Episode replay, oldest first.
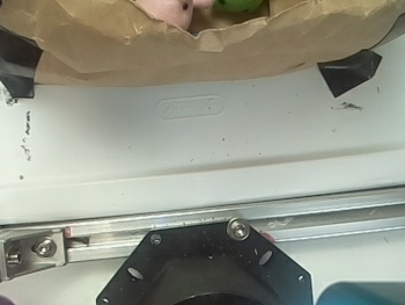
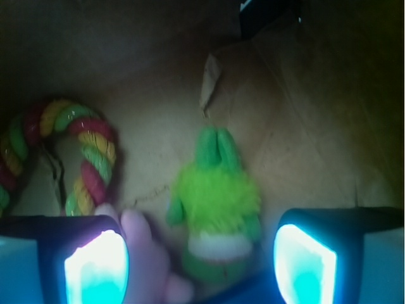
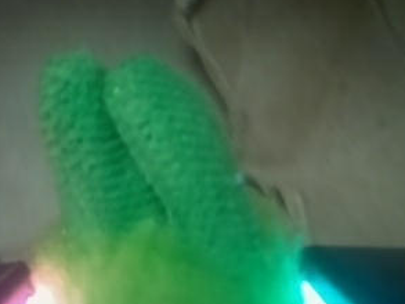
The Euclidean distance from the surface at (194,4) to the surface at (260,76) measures 0.025 m.
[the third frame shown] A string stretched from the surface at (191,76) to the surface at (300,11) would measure 0.033 m.
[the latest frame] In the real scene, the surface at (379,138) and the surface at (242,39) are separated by 0.044 m, point to point.
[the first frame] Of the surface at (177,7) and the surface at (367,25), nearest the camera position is the surface at (367,25).
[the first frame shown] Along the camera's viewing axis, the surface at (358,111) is 0.299 m out.
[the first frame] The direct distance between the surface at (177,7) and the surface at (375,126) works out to 0.170 m.
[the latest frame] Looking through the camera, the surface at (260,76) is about 0.115 m away.
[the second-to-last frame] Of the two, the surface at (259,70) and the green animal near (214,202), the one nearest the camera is the green animal near (214,202).
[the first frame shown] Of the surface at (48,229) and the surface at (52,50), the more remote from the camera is the surface at (48,229).
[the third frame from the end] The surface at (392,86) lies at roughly 0.303 m from the camera.
